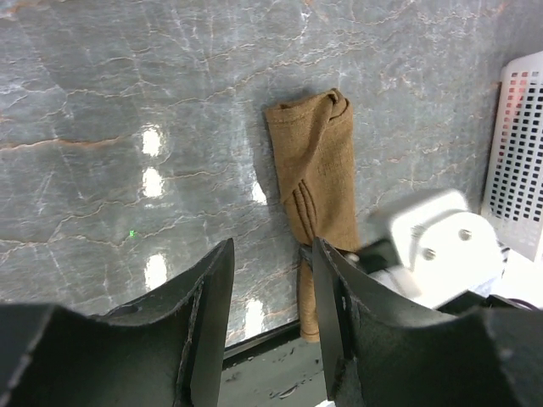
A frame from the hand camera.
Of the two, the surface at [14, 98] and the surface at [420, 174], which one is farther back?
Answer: surface at [420, 174]
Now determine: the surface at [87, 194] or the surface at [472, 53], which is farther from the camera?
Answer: surface at [472, 53]
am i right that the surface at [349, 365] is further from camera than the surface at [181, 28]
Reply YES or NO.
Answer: NO
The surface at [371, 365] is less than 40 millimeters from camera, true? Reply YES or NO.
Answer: NO
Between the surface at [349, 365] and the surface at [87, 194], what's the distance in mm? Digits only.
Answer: 184
